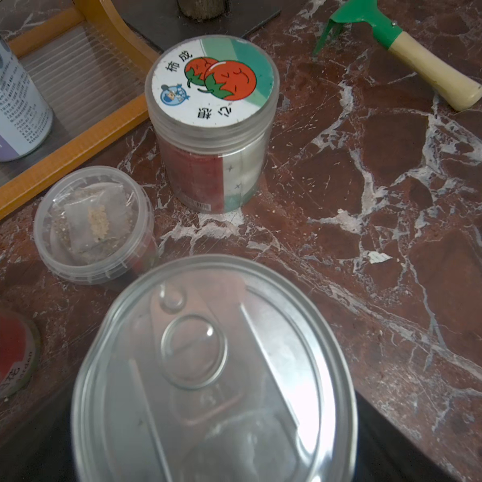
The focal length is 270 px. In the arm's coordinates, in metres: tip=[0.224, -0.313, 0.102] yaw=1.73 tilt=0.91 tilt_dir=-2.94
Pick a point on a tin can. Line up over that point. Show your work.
Tin can: at (213, 376)
Going straight down, the gripper lands at: (205, 392)
Gap right in the image: about 0.004 m
Gap up in the image: about 0.004 m
Image right, in the arm's axes = (cos(yaw), sin(yaw)) = (cos(1.73), sin(1.73)) = (-0.159, 0.987)
Image up, in the arm's axes = (-sin(yaw), cos(yaw)) = (-0.987, -0.159)
Move = gap right * image right + gap up * image up = 0.004 * (-0.159, 0.987) + 0.004 * (-0.987, -0.159) = (-0.005, 0.003) m
New position = tip + move = (0.224, -0.313) + (-0.005, 0.003) = (0.219, -0.310) m
Distance to move = sqrt((-0.005)^2 + 0.003^2) = 0.006 m
Lined up to begin with (within 0.02 m)? 0.006 < 0.02, so yes
